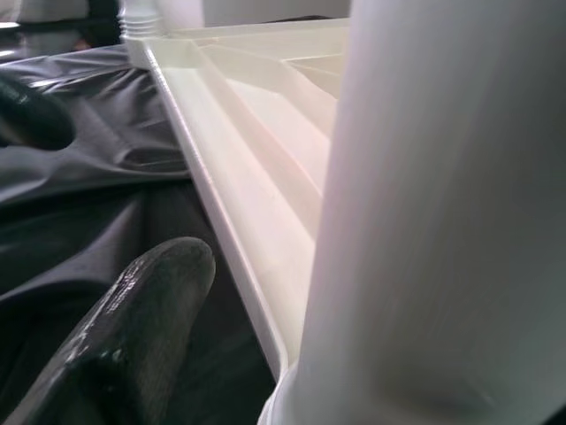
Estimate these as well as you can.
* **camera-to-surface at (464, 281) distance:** 7 cm
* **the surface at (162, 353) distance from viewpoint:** 7 cm
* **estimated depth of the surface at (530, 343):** 8 cm
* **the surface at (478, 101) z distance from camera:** 5 cm
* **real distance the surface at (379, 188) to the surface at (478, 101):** 3 cm
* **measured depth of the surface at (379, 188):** 8 cm
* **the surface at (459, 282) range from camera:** 7 cm
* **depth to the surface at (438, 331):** 8 cm
